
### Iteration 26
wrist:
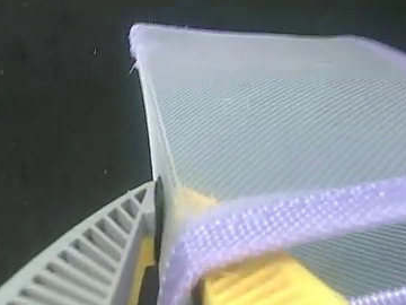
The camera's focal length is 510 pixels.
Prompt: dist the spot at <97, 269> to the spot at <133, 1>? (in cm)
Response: 20.1

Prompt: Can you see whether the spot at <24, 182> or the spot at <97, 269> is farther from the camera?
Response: spot at <24, 182>

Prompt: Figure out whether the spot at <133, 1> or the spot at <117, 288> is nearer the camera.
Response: spot at <117, 288>

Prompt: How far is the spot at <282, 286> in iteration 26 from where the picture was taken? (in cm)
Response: 9.4

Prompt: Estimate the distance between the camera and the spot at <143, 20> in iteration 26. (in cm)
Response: 27.2


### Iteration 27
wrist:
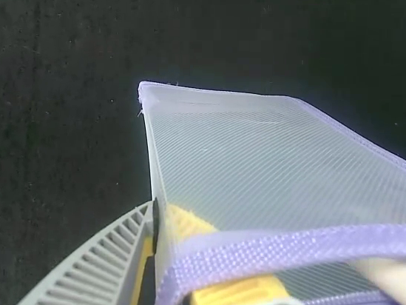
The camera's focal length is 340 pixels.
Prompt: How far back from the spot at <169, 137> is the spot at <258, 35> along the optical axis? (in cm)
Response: 4.7

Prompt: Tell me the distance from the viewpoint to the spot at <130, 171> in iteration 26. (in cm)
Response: 27.7

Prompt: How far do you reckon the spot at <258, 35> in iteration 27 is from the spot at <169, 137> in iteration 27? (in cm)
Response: 11.7

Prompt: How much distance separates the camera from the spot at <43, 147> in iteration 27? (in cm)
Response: 25.5

